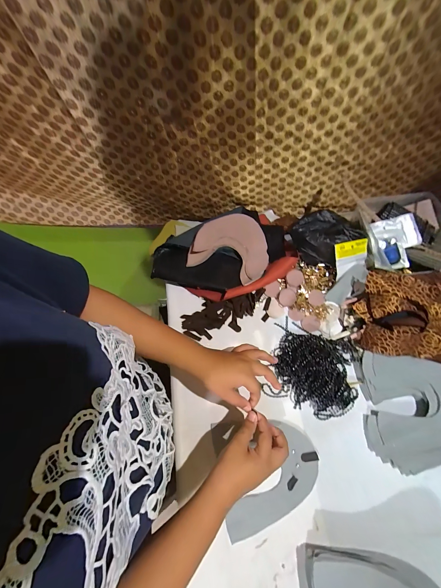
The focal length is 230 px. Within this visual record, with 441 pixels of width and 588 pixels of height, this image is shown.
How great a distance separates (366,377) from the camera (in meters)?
0.425

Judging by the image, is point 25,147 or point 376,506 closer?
point 376,506

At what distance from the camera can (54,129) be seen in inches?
15.86

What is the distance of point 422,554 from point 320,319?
1.208ft

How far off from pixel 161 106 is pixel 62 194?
0.354m

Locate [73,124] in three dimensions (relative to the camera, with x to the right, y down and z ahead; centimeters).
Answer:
(-24.8, -28.7, 39.1)

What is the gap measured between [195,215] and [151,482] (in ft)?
1.842

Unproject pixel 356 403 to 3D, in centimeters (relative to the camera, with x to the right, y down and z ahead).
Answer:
(24.8, 19.9, 42.1)

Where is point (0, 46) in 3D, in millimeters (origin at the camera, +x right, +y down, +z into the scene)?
(-289, -326, 305)

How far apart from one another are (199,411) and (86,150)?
525mm

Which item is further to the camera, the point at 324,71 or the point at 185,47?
the point at 324,71

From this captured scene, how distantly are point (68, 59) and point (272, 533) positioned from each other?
0.738 m

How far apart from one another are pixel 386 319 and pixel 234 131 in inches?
17.14

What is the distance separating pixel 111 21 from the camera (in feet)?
0.958

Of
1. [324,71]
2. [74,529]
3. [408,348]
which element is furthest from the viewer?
[408,348]

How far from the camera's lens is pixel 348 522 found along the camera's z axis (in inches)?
14.04

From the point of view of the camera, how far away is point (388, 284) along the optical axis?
0.431 meters

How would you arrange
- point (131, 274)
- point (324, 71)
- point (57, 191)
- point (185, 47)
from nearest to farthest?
point (185, 47) < point (324, 71) < point (57, 191) < point (131, 274)

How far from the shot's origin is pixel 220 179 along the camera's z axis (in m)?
0.499

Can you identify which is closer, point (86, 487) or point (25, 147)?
point (86, 487)

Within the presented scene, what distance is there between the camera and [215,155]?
1.501ft

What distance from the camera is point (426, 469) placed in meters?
0.372

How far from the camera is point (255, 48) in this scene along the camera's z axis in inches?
12.30
